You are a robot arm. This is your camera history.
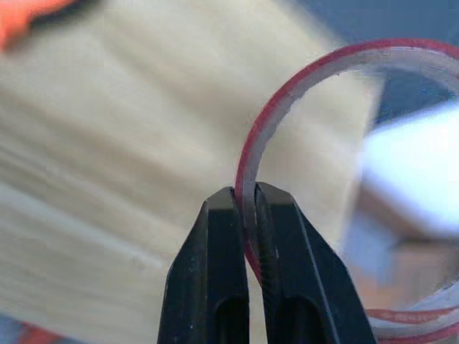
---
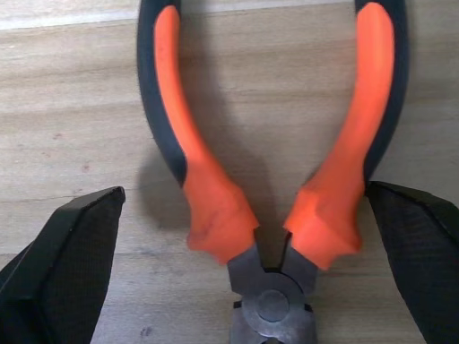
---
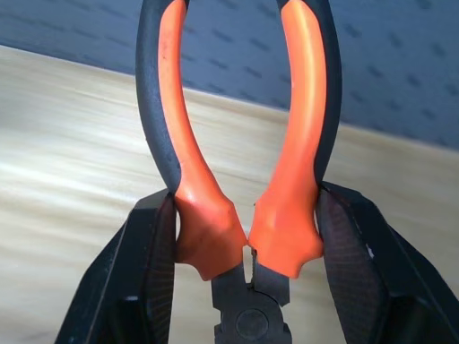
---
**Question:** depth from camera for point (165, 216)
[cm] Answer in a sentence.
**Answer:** Measured from the camera, point (165, 216) is 8.3 centimeters away.

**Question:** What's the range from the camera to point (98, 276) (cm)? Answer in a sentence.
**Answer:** From the lens, point (98, 276) is about 6.7 centimeters away.

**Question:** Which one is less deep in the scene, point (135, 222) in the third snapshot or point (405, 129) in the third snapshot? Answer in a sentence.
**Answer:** Out of point (135, 222) in the third snapshot and point (405, 129) in the third snapshot, closest to the camera is point (135, 222) in the third snapshot.

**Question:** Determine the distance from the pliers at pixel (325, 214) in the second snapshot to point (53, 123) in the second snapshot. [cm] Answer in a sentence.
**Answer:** The vector from the pliers at pixel (325, 214) in the second snapshot to point (53, 123) in the second snapshot has a length of 9.0 centimeters.

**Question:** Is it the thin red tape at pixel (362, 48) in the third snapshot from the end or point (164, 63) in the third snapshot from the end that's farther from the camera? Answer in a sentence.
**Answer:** Measured from the camera, the farther of the thin red tape at pixel (362, 48) in the third snapshot from the end and point (164, 63) in the third snapshot from the end is point (164, 63) in the third snapshot from the end.

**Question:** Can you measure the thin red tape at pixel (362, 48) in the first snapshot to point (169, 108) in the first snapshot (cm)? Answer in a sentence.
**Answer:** The thin red tape at pixel (362, 48) in the first snapshot and point (169, 108) in the first snapshot are 16.2 centimeters apart.

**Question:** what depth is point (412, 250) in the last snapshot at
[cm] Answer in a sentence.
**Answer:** The camera sees point (412, 250) in the last snapshot at a depth of 7.2 centimeters.

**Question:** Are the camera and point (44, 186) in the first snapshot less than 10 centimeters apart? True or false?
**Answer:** False.

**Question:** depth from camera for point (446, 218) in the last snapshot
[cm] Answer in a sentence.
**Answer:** Along the camera's viewing axis, point (446, 218) in the last snapshot is 26.1 centimeters out.

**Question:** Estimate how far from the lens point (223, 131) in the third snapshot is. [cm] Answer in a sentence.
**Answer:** Point (223, 131) in the third snapshot has a depth from the camera of 26.8 centimeters.

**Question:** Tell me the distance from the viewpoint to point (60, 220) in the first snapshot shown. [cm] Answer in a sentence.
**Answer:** The picture puts point (60, 220) in the first snapshot shown at a depth of 18.7 centimeters.

